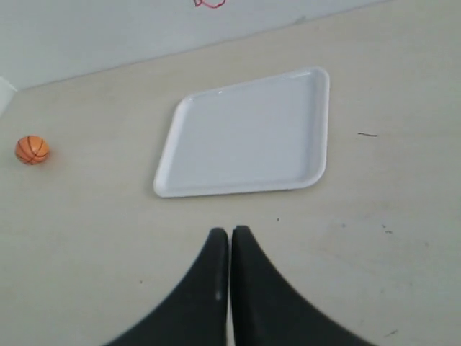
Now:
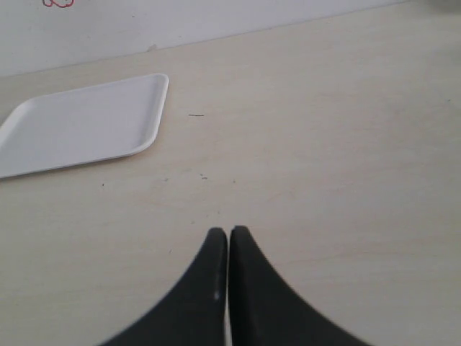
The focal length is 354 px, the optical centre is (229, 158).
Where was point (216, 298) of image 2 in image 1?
on the gripper
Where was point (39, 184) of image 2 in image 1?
[216, 206]
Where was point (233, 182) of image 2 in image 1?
[425, 244]
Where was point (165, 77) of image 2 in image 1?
[324, 75]
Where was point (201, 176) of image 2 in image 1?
[384, 228]
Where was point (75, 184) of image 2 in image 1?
[250, 213]
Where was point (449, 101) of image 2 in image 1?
out of view
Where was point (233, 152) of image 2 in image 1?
[421, 199]
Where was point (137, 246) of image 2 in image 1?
[326, 306]
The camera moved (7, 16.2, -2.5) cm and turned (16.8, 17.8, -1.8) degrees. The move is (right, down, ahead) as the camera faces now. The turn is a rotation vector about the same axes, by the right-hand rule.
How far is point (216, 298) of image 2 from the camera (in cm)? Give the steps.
Match in image 1: it moves with the camera, so can't triangulate
Estimated depth ≈ 7.5 cm
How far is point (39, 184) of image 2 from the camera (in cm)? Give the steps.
Match in image 1: (216, 206)
Lens distortion: small
Corrected for the turn = (216, 206) rotated by (-16.8, -17.8, 1.8) degrees = (90, 325)
Disparity in y = 325 − 184 = 141 px
Pixels from centre = 325 − 158 = 167 px
Depth = (focal length × move down − pixels from centre × move ahead) ÷ disparity = (354 × 16.2 − 167 × (-2.5)) ÷ 141 = (5734.8 − (-417.5)) ÷ 141 = 6152.3 ÷ 141 = 43.6 cm
